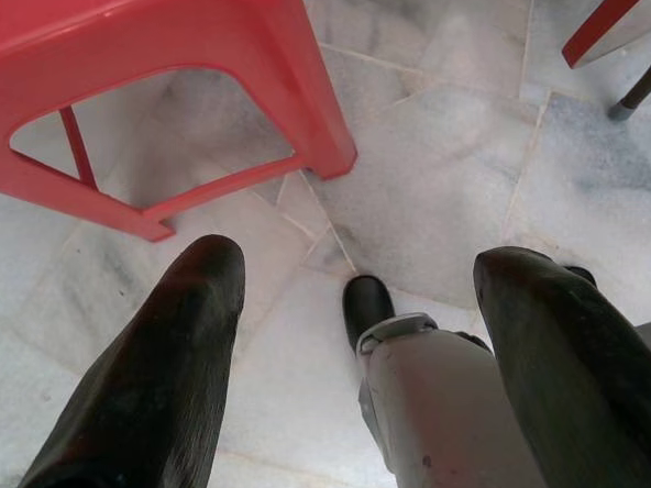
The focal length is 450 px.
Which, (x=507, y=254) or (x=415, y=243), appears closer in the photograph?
(x=507, y=254)

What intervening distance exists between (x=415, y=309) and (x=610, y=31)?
410 millimetres

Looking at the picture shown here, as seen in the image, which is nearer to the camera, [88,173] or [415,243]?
[88,173]

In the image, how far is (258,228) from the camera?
64.5cm

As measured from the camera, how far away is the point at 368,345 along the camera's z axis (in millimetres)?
297

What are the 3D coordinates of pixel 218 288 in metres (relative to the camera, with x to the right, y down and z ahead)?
(-0.019, 0.008, 0.080)

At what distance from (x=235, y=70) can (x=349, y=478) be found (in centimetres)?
57.2

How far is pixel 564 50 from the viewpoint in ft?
1.24

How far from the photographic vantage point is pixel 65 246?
66.3cm

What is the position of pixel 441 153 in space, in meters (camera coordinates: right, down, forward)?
(0.167, -0.130, 0.638)

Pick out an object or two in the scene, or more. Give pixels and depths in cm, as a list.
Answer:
- stool [140, 39]: 21.6 cm

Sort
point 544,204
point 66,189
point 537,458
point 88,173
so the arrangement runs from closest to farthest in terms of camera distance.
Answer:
point 537,458, point 66,189, point 88,173, point 544,204

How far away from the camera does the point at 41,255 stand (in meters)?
0.67

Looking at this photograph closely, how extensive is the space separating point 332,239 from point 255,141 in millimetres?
181

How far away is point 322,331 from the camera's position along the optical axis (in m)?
0.64

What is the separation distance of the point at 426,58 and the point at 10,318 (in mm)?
725

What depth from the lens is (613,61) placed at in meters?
0.63

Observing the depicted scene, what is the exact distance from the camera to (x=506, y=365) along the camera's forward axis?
0.294 feet
